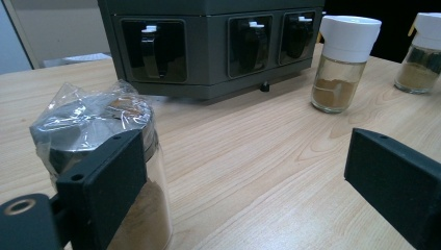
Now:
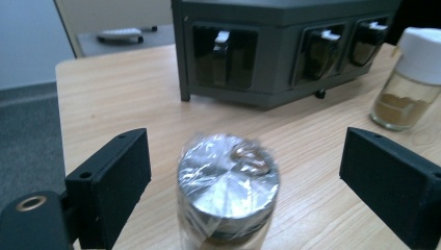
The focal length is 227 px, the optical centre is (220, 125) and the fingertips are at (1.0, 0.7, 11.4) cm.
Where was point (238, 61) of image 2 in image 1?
[171, 56]
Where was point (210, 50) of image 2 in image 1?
[139, 43]
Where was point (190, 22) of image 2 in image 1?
[119, 17]
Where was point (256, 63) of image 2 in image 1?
[187, 54]
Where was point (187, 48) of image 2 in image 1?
[120, 45]
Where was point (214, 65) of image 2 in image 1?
[144, 57]
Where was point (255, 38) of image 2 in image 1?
[182, 29]
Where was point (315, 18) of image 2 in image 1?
[240, 9]
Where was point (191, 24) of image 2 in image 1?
[120, 19]
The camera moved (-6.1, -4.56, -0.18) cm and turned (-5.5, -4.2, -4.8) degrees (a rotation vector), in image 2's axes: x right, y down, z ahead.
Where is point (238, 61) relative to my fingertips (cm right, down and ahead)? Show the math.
Match in image 1: (171, 56)
Lens distortion: small
Without the rotation = (171, 56) rotated by (5.5, 4.2, 4.8) degrees = (194, 29)
Shift in x = 194 - 238 = -44 px
Pixels from centre = 194 - 220 = -26 px
Depth = (focal length * move right - pixels from centre * move ahead) / shift = (227 * (-6.1) - (-26) * (-0.18)) / (-44) = (-1384.7 - 4.68) / (-44) = -1389.38 / (-44) = 31.6 cm
Right of the camera = (x - centre x) * depth / focal length = (238 - 220) * 31.6 / 227 = 2.5 cm
Down from the camera = (y - centre y) * depth / focal length = (61 - 125) * 31.6 / 227 = -8.9 cm
From the fingertips = (right, down, depth) - fingertips = (2.5, -8.9, 31.6) - (1.0, 0.7, 11.4) = (1.5, -9.6, 20.2) cm
Between the fingers? no
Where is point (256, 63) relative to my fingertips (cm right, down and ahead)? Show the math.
Match in image 1: (187, 54)
Lens distortion: small
Without the rotation = (187, 54) rotated by (5.5, 4.2, 4.8) degrees = (210, 28)
Shift in x = 210 - 256 = -46 px
Pixels from centre = 210 - 220 = -10 px
Depth = (focal length * move right - pixels from centre * move ahead) / shift = (227 * (-6.1) - (-10) * (-0.18)) / (-46) = (-1384.7 - 1.8) / (-46) = -1386.5 / (-46) = 30.1 cm
Right of the camera = (x - centre x) * depth / focal length = (256 - 220) * 30.1 / 227 = 4.8 cm
Down from the camera = (y - centre y) * depth / focal length = (63 - 125) * 30.1 / 227 = -8.2 cm
From the fingertips = (right, down, depth) - fingertips = (4.8, -8.2, 30.1) - (1.0, 0.7, 11.4) = (3.8, -8.9, 18.7) cm
Between the fingers? no
